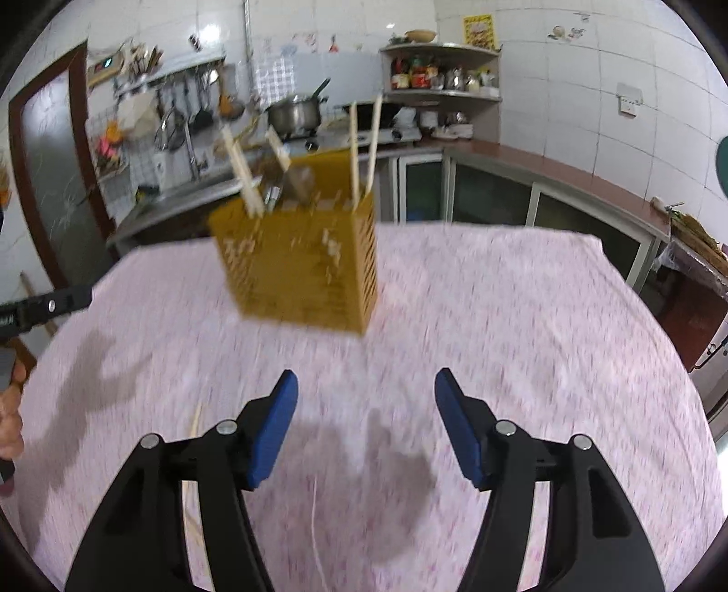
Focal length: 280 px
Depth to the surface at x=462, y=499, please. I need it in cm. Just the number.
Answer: 14.9
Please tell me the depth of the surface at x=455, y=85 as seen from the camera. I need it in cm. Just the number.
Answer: 123.7
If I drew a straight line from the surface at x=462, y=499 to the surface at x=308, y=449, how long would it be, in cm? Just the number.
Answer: 12.1
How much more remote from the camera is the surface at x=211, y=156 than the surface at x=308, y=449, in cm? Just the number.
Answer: 95.0
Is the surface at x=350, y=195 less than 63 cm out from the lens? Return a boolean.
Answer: True
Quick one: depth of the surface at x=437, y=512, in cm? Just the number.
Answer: 14.4
